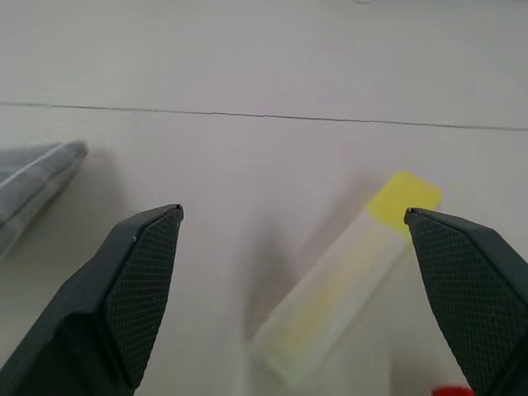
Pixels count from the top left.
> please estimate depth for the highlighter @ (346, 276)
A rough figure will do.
15 centimeters
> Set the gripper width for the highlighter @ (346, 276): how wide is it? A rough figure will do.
3 centimeters
